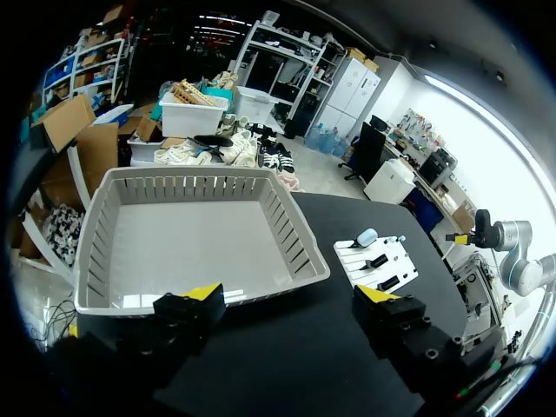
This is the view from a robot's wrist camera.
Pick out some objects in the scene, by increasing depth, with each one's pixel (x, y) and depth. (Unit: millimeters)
1. gray plastic basket: [147, 234], 241 mm
2. white plastic board: [400, 264], 453 mm
3. white plastic bin: [180, 120], 771 mm
4. white shoe: [240, 140], 868 mm
5. cardboard box: [148, 130], 1012 mm
6. white plastic bin: [256, 104], 1148 mm
7. white cabinet: [347, 82], 2463 mm
8. black office chair: [365, 161], 2492 mm
9. white refrigerator: [354, 84], 2517 mm
10. white cabinet: [361, 95], 2730 mm

